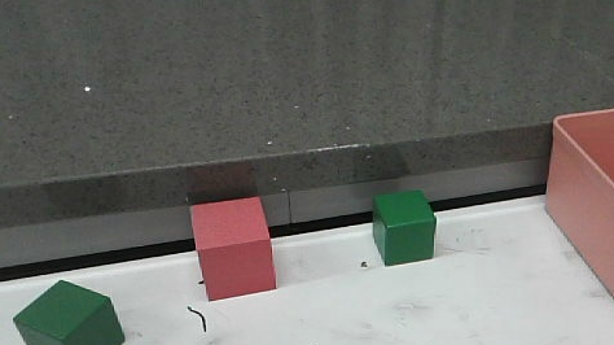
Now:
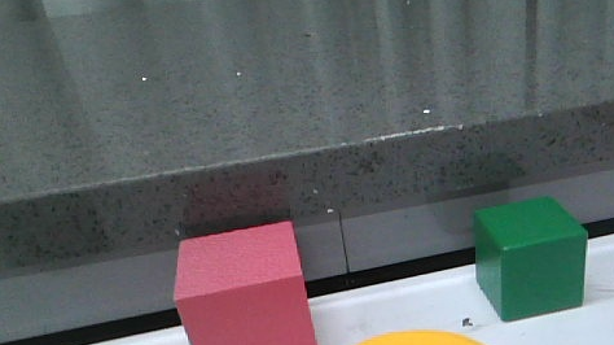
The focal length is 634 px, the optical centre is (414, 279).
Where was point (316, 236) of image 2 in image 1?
[272, 200]
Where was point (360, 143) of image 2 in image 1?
[305, 152]
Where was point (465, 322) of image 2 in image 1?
[363, 264]
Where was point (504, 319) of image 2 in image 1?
[386, 264]
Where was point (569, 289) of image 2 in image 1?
[425, 249]
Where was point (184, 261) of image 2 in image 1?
[195, 221]
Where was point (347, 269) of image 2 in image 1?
[291, 221]
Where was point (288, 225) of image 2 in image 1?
[257, 199]
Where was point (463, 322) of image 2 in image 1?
[361, 264]
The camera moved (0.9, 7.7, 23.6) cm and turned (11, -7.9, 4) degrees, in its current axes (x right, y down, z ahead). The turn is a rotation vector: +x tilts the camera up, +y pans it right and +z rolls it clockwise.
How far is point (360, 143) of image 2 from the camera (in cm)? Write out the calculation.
Match in image 1: (305, 152)
Lens distortion: small
Without the rotation = (305, 152) rotated by (-11, 7.9, -4) degrees = (391, 281)
Disparity in y = 281 − 143 = 138 px
Pixels from centre = 281 − 279 = 2 px
Depth = (focal length × move down − pixels from centre × move ahead) / disparity = (634 × 7.7 − 2 × 23.6) / 138 = (4881.8 − 47.2) / 138 = 4834.6 / 138 = 35.0 cm
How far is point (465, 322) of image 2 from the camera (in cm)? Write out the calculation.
Match in image 1: (363, 264)
Lens distortion: small
Without the rotation = (363, 264) rotated by (-11, 7.9, -4) degrees = (454, 387)
Disparity in y = 387 − 322 = 65 px
Pixels from centre = 387 − 279 = 108 px
Depth = (focal length × move down − pixels from centre × move ahead) / disparity = (634 × 7.7 − 108 × 23.6) / 65 = (4881.8 − 2548.8) / 65 = 2333 / 65 = 35.9 cm
